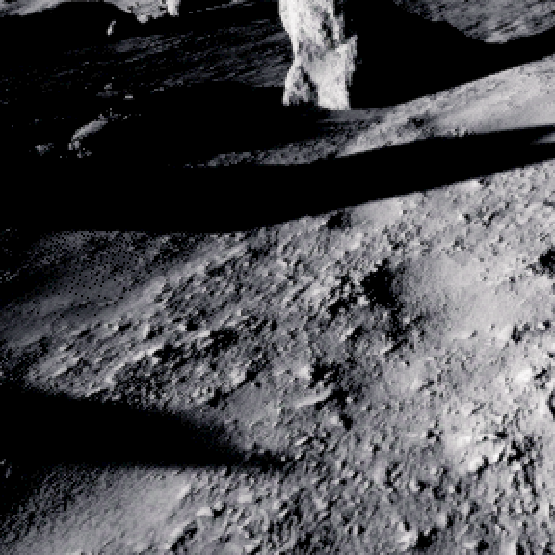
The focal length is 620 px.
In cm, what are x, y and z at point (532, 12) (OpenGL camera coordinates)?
(606, 607, -1518)

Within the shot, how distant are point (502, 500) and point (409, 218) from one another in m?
2.76

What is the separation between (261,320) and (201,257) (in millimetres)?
1505

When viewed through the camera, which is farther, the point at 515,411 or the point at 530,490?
the point at 515,411

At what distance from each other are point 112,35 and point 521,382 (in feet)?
83.0

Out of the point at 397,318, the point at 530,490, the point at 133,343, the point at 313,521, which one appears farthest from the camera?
the point at 133,343

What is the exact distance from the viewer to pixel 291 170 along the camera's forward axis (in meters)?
6.98

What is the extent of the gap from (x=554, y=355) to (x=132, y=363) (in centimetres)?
224

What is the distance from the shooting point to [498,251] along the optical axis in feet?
11.5

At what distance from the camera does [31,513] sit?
95.6 inches

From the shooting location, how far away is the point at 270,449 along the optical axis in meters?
2.47

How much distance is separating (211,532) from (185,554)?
11 cm

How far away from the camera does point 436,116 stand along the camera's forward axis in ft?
23.2

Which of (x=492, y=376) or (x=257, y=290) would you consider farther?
(x=257, y=290)

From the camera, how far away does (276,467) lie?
2356 mm

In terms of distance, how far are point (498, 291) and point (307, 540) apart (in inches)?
68.9

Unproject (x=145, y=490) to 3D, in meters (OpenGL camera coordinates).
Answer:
(-0.52, -0.86, -2.40)

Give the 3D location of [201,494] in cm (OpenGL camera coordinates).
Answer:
(-29, -84, -231)

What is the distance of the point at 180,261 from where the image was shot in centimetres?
506

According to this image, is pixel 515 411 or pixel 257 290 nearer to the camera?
pixel 515 411

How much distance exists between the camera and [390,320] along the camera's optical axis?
10.6ft

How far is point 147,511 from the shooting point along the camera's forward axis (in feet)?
7.48

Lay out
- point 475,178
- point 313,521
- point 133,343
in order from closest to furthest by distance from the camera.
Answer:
point 313,521 < point 133,343 < point 475,178
